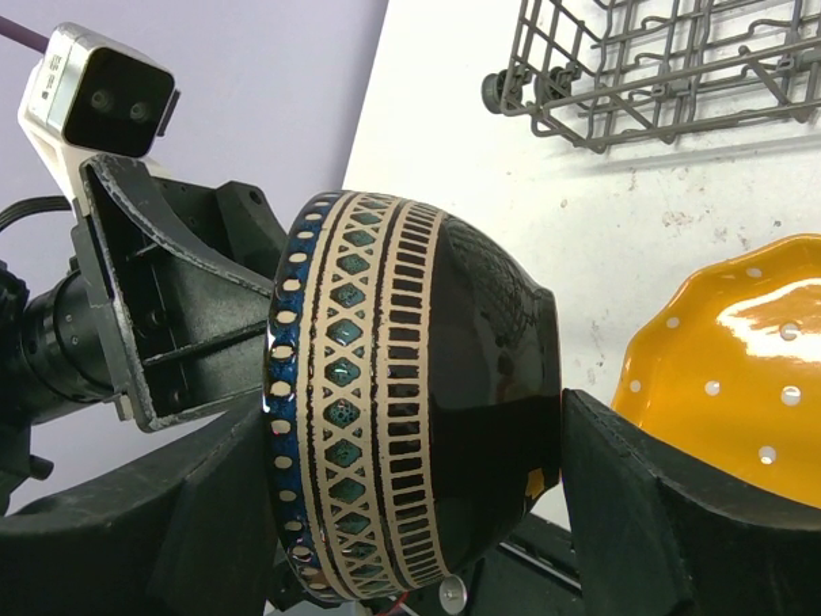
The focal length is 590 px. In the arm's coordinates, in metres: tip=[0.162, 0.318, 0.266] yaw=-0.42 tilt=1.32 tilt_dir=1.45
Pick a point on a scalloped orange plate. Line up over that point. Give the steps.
Scalloped orange plate: pixel (820, 369)
Going straight down, the gripper lands at: (758, 451)
Gap right in the picture ≈ 0.033 m
Gap up in the picture ≈ 0.034 m
Picture right, in the arm's axes = (cos(yaw), sin(yaw)) = (cos(-0.42), sin(-0.42)) = (0.913, -0.408)
Picture up, in the arm's axes = (-sin(yaw), cos(yaw)) = (0.408, 0.913)
Move = gap right * picture right + gap up * picture up = 0.033 * (0.913, -0.408) + 0.034 * (0.408, 0.913) = (0.044, 0.018) m
Target = tip + move = (0.162, 0.318) + (0.044, 0.018) = (0.206, 0.336) m
Distance to move = sqrt(0.044^2 + 0.018^2) = 0.048 m
Lined up before moving (within 0.02 m)? 0.048 >= 0.02, so no
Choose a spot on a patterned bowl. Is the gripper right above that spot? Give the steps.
Patterned bowl: pixel (411, 387)
Going straight down, the gripper lands at: (758, 451)
Gap right in the picture ≈ 0.022 m (measured parallel to the ground, though from here the point appears left of the landing spot)
Gap up in the picture ≈ -0.005 m (measured parallel to the ground, though from here the point appears above the landing spot)
Picture right, in the arm's axes = (cos(yaw), sin(yaw)) = (cos(-0.42), sin(-0.42)) = (0.913, -0.408)
Picture up, in the arm's axes = (-sin(yaw), cos(yaw)) = (0.408, 0.913)
Move = gap right * picture right + gap up * picture up = 0.022 * (0.913, -0.408) + (-0.005) * (0.408, 0.913) = (0.018, -0.014) m
Target = tip + move = (0.162, 0.318) + (0.018, -0.014) = (0.180, 0.304) m
Distance to move = sqrt(0.018^2 + (-0.014)^2) = 0.023 m
Lined up (within 0.02 m)? 0.023 >= 0.02, so no
